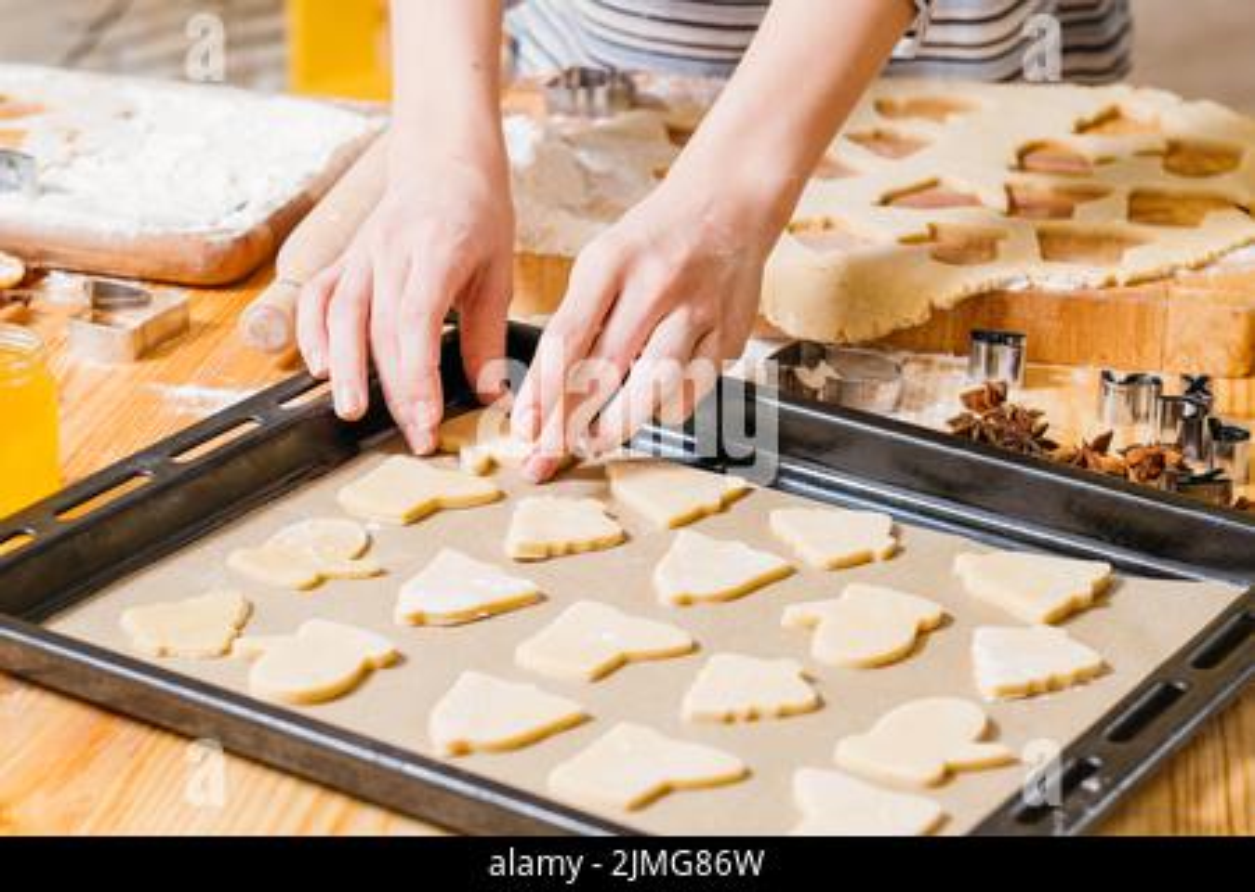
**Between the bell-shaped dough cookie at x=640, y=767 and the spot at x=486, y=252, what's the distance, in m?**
0.311 m.

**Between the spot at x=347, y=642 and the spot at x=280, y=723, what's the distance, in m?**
0.066 m.

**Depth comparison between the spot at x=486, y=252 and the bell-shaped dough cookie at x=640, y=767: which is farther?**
The spot at x=486, y=252.

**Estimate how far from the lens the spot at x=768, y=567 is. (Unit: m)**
1.166 m.

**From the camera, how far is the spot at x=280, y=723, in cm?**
104.8 cm.

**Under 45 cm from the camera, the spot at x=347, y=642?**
No.

